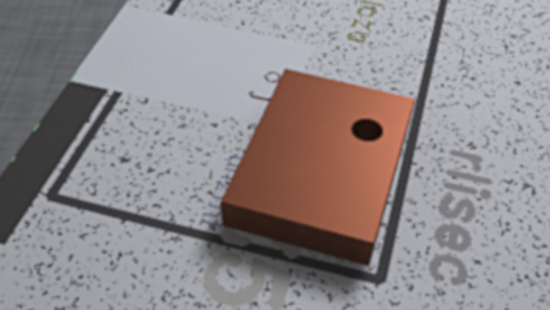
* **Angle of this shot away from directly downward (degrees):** 41
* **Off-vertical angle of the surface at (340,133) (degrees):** 90
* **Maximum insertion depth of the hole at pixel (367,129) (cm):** 0.6
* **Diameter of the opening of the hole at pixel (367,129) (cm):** 1.1
